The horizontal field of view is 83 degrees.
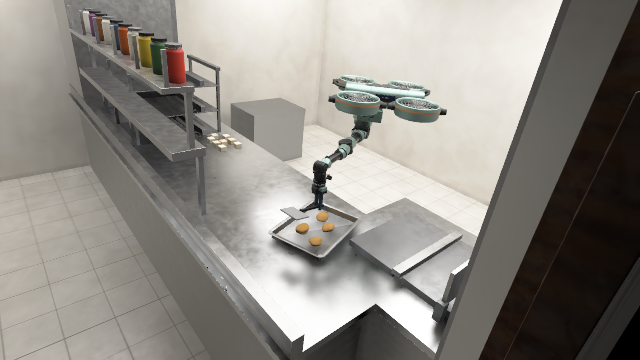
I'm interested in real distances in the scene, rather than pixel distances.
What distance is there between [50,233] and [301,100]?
4.059m

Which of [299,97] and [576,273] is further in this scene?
[299,97]

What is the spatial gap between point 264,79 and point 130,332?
4.062m

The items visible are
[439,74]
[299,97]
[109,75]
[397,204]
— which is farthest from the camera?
[299,97]

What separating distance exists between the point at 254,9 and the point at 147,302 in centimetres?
401.5

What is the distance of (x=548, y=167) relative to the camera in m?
0.913

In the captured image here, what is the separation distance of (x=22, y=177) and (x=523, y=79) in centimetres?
557.2

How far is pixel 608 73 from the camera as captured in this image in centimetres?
49.1

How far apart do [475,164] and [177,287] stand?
3.641 metres

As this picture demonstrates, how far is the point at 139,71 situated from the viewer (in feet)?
6.322

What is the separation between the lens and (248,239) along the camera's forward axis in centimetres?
197.4

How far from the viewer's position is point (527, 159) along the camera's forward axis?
94.6cm

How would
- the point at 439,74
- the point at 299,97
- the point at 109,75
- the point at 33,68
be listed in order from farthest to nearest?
the point at 299,97, the point at 439,74, the point at 33,68, the point at 109,75

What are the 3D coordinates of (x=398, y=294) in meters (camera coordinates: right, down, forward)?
(0.369, 0.538, 1.713)

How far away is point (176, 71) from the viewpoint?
1.747m

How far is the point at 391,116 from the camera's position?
531.4 centimetres

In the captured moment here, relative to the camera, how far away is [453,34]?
433.3 centimetres

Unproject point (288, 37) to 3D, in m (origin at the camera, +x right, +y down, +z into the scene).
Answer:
(-0.479, -2.168, 5.547)

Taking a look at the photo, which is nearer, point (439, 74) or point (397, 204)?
point (397, 204)

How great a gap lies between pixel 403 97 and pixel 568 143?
4.215ft

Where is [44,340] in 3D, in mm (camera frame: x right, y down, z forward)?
(-1764, 1028, 2334)

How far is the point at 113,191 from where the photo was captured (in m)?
3.546

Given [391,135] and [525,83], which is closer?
[525,83]
